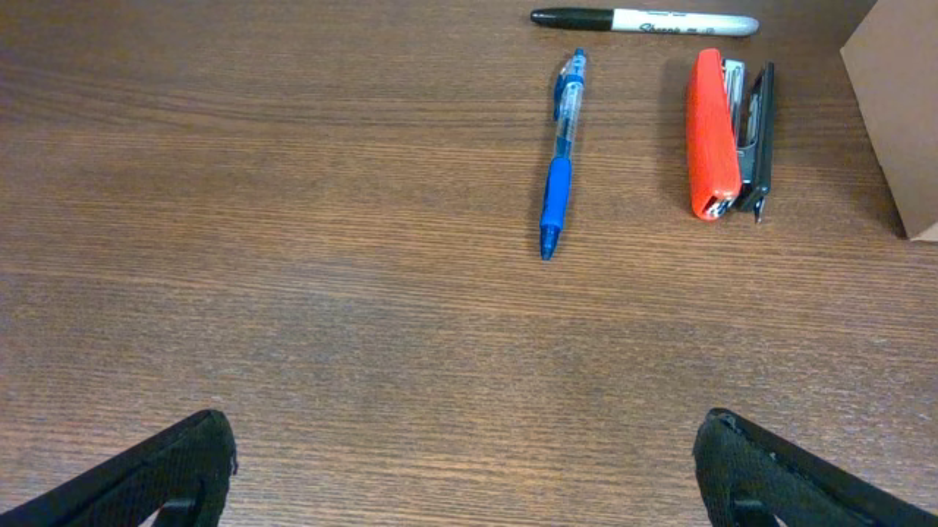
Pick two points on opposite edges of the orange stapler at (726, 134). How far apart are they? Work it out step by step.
Real size ~ 4.0 cm
Edge pixels: (687, 133), (771, 137)
Size in pixels = sqrt((771 - 687)**2 + (137 - 133)**2) = 84 px
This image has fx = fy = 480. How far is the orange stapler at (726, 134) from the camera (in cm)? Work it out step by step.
Distance = focal length * real size / size in pixels = 480 * 4.0 / 84 = 22.9 cm
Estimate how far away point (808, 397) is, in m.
0.192
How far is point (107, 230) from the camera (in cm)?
25.1
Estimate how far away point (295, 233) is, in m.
0.243
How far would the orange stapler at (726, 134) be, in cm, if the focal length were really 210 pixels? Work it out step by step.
Distance = focal length * real size / size in pixels = 210 * 4.0 / 84 = 10.0 cm
